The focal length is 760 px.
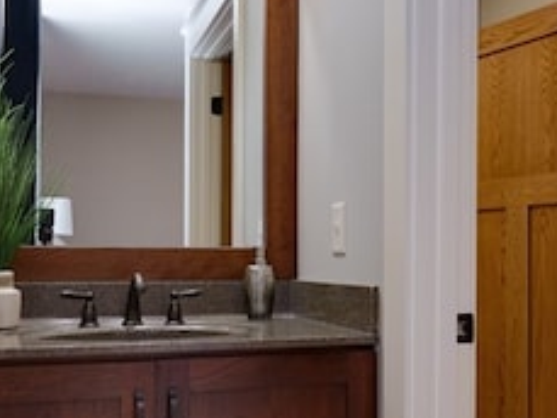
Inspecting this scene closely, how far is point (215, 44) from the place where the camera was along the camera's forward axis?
2.26 m

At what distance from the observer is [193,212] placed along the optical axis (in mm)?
2203

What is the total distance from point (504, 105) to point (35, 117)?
1.91m

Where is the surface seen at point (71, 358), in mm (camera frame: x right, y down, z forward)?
(-387, 285, 1427)

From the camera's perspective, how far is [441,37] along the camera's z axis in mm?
1483

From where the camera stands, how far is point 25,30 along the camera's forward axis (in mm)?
2149

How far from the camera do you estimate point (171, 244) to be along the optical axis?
2.17m

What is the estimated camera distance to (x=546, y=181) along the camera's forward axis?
2927 millimetres

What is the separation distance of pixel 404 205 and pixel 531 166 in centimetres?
174

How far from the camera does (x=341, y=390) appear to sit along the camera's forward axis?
158 cm

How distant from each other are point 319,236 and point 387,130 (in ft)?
1.65

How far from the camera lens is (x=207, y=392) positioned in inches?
59.2

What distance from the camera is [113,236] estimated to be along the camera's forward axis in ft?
7.02

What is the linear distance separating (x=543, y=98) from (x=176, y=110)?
150 cm

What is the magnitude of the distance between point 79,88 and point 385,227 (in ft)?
3.48

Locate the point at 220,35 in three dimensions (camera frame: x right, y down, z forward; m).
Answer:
(-0.16, -0.49, 2.26)

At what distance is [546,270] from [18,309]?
1.98 m

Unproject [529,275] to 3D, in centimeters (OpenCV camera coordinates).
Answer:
(100, 27, 298)
